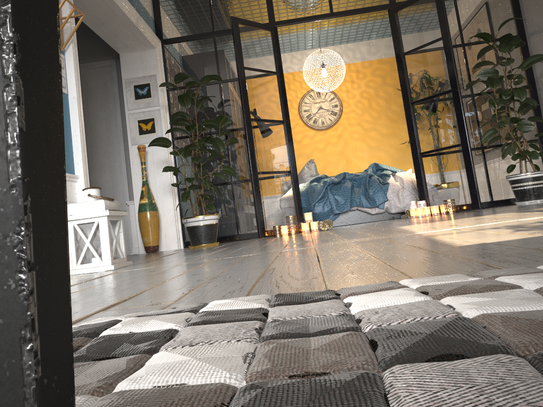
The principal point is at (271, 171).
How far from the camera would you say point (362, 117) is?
7798 millimetres

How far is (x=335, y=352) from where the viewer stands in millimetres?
376

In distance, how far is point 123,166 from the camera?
17.7ft

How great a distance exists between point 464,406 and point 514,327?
0.15 m

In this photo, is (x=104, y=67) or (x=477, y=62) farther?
(x=104, y=67)

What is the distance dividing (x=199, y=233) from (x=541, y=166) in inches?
142

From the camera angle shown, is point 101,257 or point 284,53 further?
point 284,53

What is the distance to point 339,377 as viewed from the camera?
32cm

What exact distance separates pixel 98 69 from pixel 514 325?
5.87 m

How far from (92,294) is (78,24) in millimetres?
2234

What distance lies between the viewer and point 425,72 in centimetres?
492

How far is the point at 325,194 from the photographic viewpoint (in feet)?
18.1

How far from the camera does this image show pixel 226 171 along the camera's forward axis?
4708 mm

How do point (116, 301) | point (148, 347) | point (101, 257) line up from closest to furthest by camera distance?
point (148, 347), point (116, 301), point (101, 257)

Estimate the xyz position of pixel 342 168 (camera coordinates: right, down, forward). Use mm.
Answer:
(1167, -53, 7736)

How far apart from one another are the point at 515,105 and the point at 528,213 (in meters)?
2.81

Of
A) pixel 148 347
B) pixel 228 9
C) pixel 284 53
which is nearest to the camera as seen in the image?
pixel 148 347

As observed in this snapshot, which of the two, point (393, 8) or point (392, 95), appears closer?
point (393, 8)

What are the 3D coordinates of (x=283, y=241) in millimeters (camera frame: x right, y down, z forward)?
(87, 490, 3257)

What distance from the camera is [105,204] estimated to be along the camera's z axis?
2603 millimetres

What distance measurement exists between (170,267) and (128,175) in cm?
350

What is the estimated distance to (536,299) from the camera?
46 cm

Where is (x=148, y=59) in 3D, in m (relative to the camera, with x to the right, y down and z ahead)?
(-1.37, -1.25, 5.21)
